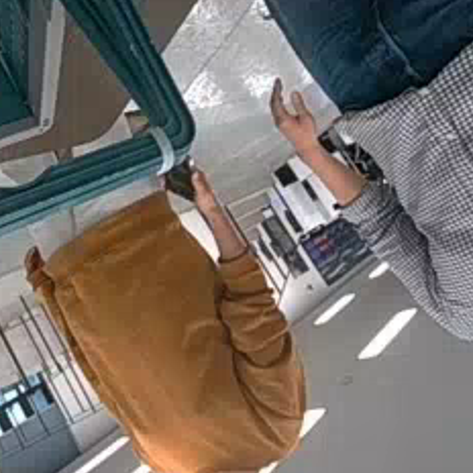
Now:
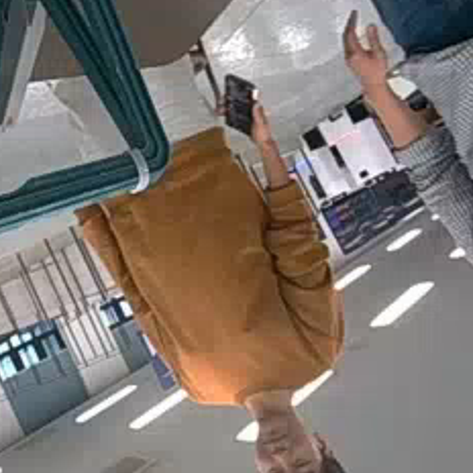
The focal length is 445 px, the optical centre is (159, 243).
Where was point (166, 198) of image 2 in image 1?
[107, 272]
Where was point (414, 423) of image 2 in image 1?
[411, 462]
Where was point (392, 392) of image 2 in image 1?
[386, 430]
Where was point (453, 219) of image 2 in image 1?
[406, 272]
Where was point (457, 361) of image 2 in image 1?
[447, 392]
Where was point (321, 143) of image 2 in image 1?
[292, 179]
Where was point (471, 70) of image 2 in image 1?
[400, 127]
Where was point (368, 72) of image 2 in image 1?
[299, 137]
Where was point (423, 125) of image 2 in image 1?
[361, 182]
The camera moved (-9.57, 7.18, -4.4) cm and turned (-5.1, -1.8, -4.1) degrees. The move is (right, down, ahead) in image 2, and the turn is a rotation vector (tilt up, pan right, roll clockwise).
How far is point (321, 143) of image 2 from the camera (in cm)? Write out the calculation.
In image 1: (292, 179)
Lens distortion: small
Without the rotation = (292, 179) rotated by (5.1, 1.8, 4.1) degrees = (315, 148)
Shift in x = 315 − 321 = -6 px, too small to triangulate
Estimated depth ≈ 633.0 cm
